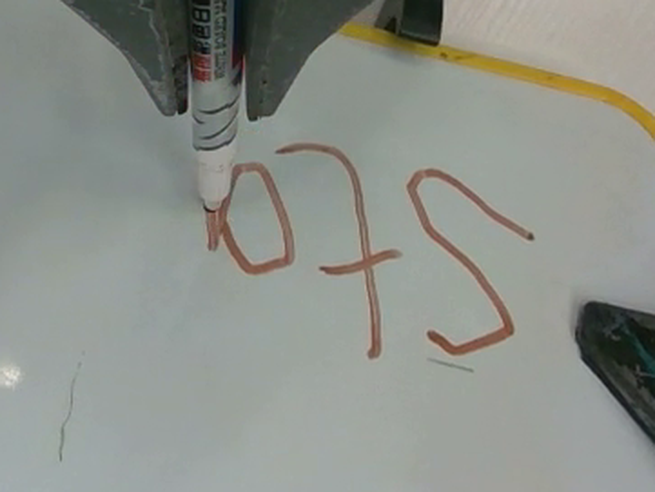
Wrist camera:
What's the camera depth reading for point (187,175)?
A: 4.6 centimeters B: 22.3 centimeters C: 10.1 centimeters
B: 22.3 centimeters
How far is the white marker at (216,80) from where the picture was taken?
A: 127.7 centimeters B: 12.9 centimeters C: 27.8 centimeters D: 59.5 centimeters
B: 12.9 centimeters
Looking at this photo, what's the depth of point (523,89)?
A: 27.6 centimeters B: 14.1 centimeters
A: 27.6 centimeters
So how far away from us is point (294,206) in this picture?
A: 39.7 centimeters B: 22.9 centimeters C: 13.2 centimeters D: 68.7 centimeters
B: 22.9 centimeters
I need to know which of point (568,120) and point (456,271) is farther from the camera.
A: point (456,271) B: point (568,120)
B: point (568,120)
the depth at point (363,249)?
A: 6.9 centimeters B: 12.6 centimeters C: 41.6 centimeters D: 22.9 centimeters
D: 22.9 centimeters
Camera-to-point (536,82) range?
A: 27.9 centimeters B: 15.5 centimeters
A: 27.9 centimeters
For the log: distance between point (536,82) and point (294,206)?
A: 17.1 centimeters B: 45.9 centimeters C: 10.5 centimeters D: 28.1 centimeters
C: 10.5 centimeters
